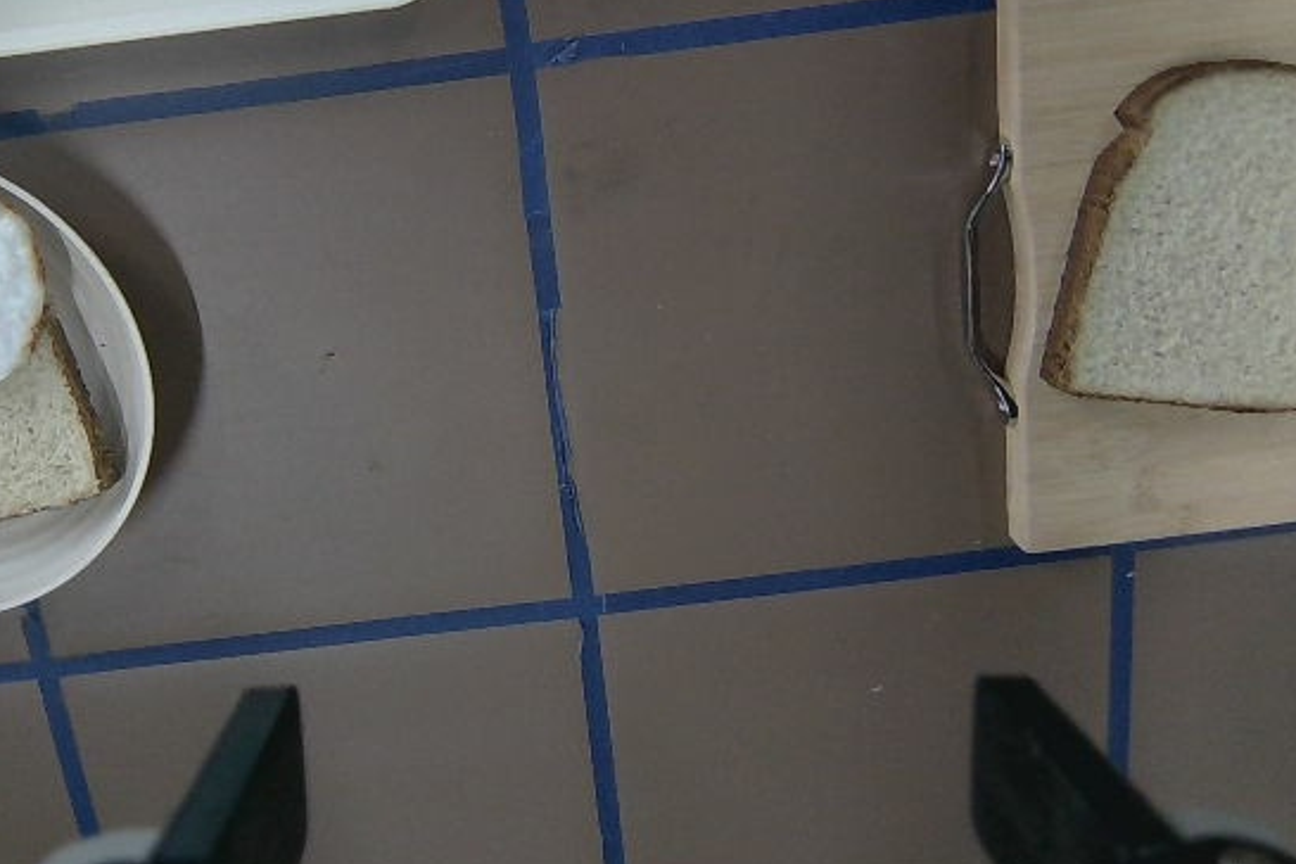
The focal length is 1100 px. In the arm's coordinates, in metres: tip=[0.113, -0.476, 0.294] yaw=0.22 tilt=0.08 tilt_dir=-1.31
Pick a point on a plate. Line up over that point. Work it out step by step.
Plate: at (1, 558)
Where the gripper would land: (576, 308)
Error right in the picture ≈ -0.246 m
Error up in the picture ≈ -0.101 m
Picture right, in the arm's axes = (cos(yaw), sin(yaw)) = (cos(0.22), sin(0.22)) = (0.976, 0.218)
Picture up, in the arm's axes = (-sin(yaw), cos(yaw)) = (-0.218, 0.976)
Move = error right * picture right + error up * picture up = -0.246 * (0.976, 0.218) + (-0.101) * (-0.218, 0.976) = (-0.218, -0.152) m
Target = tip + move = (0.113, -0.476) + (-0.218, -0.152) = (-0.105, -0.628) m
Length of the move = sqrt((-0.218)^2 + (-0.152)^2) = 0.266 m
Lined up before the move (within 0.02 m)? 0.266 >= 0.02, so no
